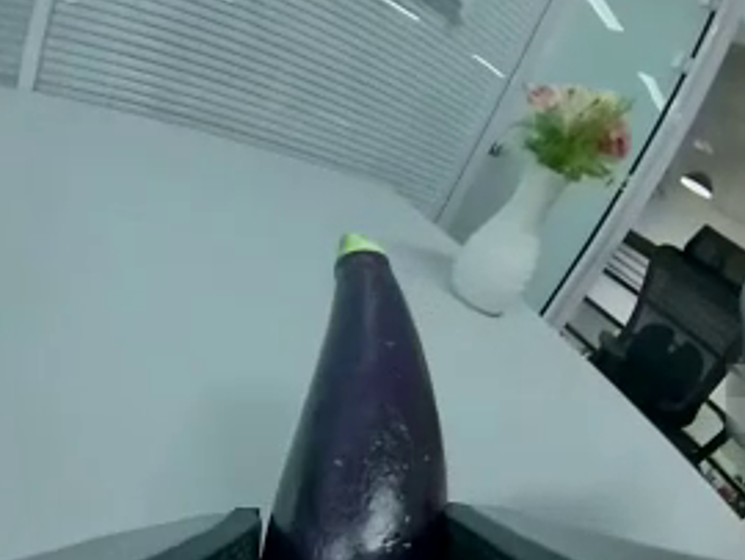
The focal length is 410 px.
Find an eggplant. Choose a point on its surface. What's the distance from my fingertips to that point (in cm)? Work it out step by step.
Where the fingertips would meet: at (394, 500), depth ≈ 11.0 cm
Eggplant: at (357, 525), depth ≈ 8.9 cm
Ahead = object depth − fingertip depth = 8.9 − 11.0 = -2.1 cm
Right of the fingertips ≈ -1.0 cm
Down from the fingertips ≈ -0.4 cm
Total distance = √(ahead² + right² + down²) = √((-2.1)² + (-1.0)² + (-0.4)²) = 2.4 cm
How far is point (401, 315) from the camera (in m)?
0.124
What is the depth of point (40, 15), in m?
0.550
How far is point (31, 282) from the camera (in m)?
0.252
